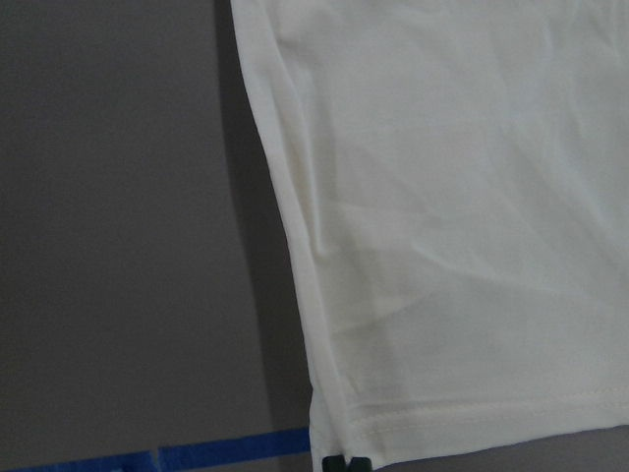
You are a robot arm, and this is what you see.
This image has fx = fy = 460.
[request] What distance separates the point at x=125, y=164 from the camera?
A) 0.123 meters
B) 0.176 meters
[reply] B)
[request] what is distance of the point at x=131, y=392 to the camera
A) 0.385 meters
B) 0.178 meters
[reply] B)
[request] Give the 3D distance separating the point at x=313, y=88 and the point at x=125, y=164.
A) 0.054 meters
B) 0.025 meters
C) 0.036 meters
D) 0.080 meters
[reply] D)
